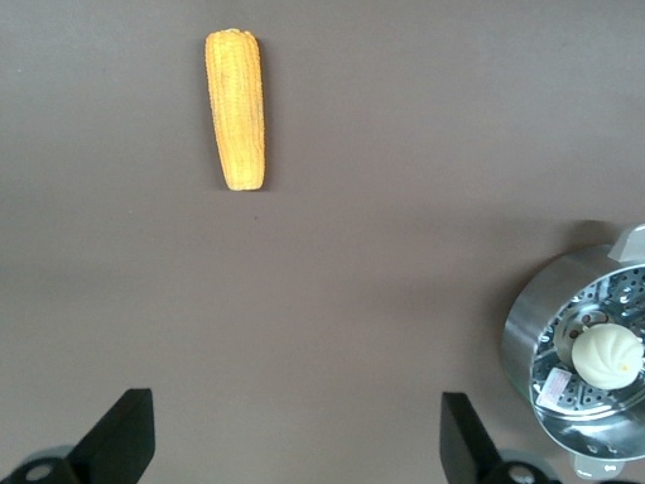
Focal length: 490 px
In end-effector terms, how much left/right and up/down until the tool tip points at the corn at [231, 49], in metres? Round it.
left: 0.08 m, up: 0.19 m

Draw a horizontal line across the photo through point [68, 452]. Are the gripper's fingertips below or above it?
above

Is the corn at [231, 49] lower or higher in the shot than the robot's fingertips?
higher

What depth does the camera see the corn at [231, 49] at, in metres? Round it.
about 0.45 m

